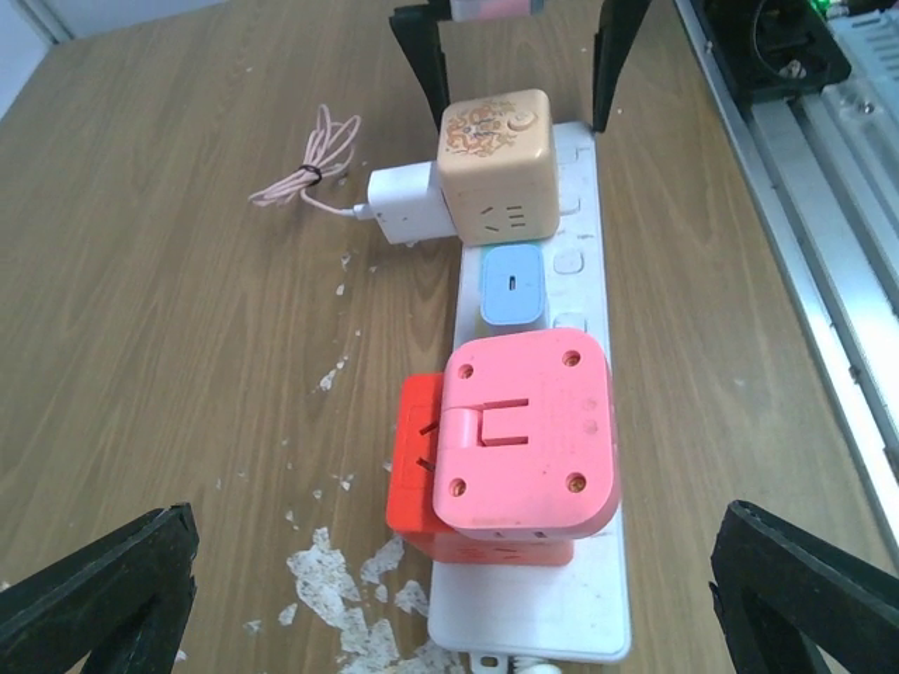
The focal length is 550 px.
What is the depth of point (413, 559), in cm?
26.3
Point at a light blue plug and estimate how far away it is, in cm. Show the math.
Position in the image: (513, 287)
Edges: (482, 289), (544, 289)
Size in the image = 544 − 482 = 62 px
True size ≈ 2.7 cm
Distance = focal length × true size / size in the image = 550 × 2.7 / 62 = 24.0 cm
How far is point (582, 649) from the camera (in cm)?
20.1
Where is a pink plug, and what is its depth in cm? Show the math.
Position in the image: (526, 445)
Edges: (519, 333), (528, 539)
Size in the image = √((528 − 519)² + (539 − 333)²) = 206 px
True size ≈ 6.6 cm
Distance = focal length × true size / size in the image = 550 × 6.6 / 206 = 17.6 cm
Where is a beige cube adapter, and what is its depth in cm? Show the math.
Position in the image: (497, 172)
Edges: (438, 175), (555, 161)
Size in the image = √((555 − 438)² + (175 − 161)²) = 118 px
True size ≈ 5.8 cm
Distance = focal length × true size / size in the image = 550 × 5.8 / 118 = 27.0 cm
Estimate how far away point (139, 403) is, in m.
0.351
